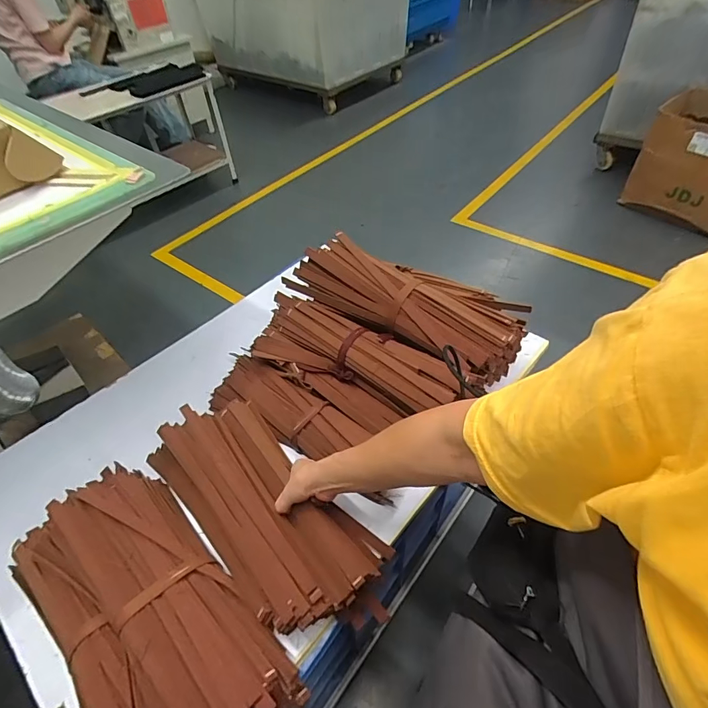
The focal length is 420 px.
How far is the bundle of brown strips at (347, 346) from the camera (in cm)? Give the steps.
Edge pixels: (272, 314), (455, 400)
True size ~ 35.3 cm
Apparent size = sqrt((455 - 272)**2 + (400 - 314)**2) = 202 px
Distance = focal length * true size / apparent size = 420 * 35.3 / 202 = 73.4 cm
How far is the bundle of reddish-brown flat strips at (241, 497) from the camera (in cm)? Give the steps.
Edge pixels: (165, 424), (347, 608)
True size ~ 38.0 cm
Apparent size = sqrt((347 - 165)**2 + (608 - 424)**2) = 259 px
Distance = focal length * true size / apparent size = 420 * 38.0 / 259 = 61.6 cm
